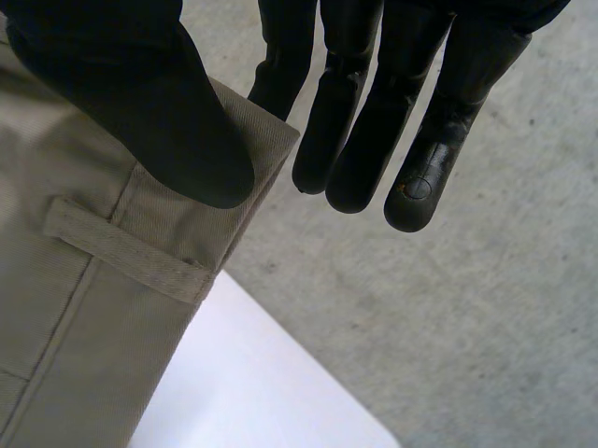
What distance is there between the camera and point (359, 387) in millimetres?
734

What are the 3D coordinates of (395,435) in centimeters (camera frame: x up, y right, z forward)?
(-42.9, 20.0, 72.9)

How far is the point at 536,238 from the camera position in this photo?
2.145ft

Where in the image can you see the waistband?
(264, 138)

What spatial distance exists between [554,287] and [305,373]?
18.75 inches

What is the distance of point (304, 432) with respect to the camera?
523mm

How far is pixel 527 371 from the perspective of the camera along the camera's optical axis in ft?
2.215

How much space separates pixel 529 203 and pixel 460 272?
0.559 feet

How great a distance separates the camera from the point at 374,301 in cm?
71.4

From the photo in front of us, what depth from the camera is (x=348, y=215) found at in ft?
2.330

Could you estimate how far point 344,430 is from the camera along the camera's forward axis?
605mm

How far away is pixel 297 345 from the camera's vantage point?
73.5 cm

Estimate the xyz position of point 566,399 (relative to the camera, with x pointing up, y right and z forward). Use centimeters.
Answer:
(-32.6, 49.5, 66.7)

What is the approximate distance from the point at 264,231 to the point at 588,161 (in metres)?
0.591

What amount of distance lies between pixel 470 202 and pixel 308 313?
14.65 inches

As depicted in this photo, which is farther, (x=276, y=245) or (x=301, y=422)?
(x=276, y=245)
